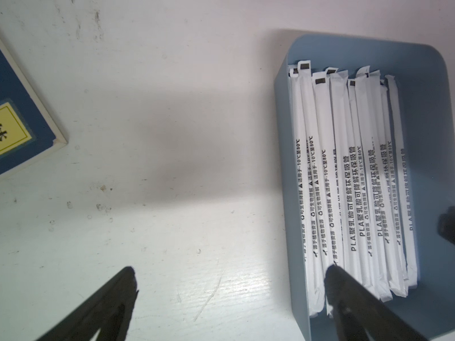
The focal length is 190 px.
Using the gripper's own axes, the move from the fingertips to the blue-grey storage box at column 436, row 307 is 8.6 in right, 5.2 in down and 2.3 in forward.
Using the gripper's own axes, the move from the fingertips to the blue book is 6.6 in left, 1.8 in up and 3.0 in forward.
